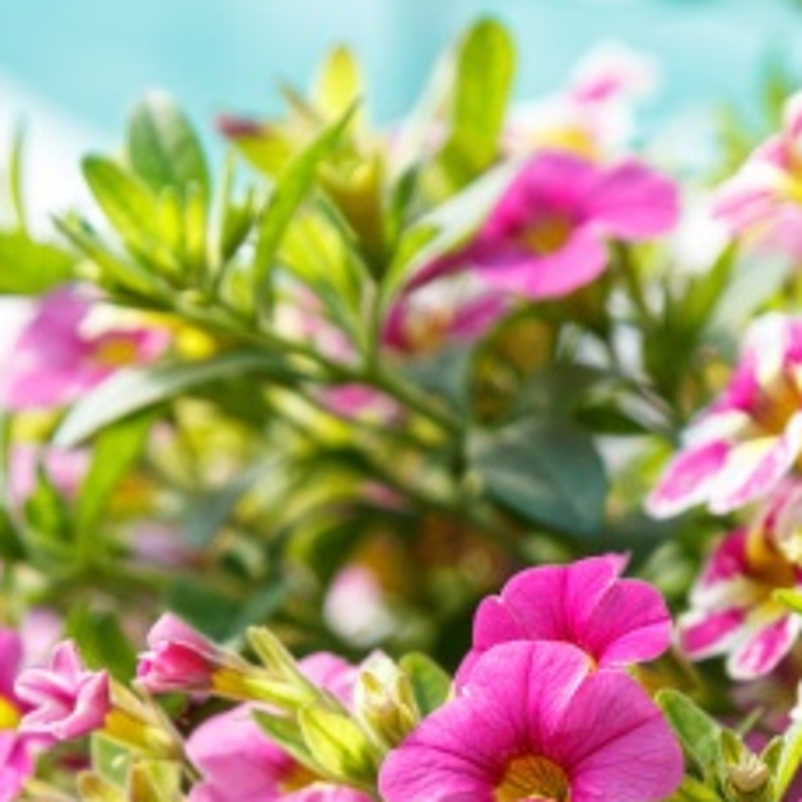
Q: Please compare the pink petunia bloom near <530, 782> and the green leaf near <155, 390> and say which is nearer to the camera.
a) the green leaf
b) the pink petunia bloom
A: b
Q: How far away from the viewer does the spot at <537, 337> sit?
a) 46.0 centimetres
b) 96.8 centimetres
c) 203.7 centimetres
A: a
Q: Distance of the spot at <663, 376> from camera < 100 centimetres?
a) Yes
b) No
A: a
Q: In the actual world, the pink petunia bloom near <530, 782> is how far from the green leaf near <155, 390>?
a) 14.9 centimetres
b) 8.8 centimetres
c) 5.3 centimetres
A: b
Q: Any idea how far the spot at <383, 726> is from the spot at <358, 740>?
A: 0.3 centimetres
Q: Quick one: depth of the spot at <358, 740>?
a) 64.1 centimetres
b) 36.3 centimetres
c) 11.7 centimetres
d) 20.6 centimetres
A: b
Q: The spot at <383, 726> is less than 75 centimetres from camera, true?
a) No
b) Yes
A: b
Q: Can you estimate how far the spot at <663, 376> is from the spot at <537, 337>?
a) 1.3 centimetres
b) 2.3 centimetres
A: b
